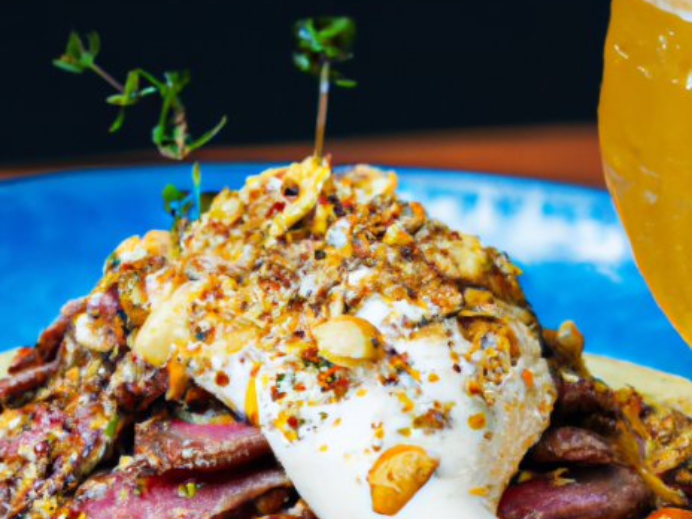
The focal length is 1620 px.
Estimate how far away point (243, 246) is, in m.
0.361
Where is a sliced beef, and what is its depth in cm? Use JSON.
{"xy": [136, 518], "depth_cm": 34.3}
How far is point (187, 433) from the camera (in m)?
0.348
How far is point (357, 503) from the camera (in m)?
0.327
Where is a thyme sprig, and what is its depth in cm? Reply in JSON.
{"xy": [136, 93], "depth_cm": 39.1}
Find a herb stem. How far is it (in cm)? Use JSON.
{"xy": [322, 108], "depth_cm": 40.5}
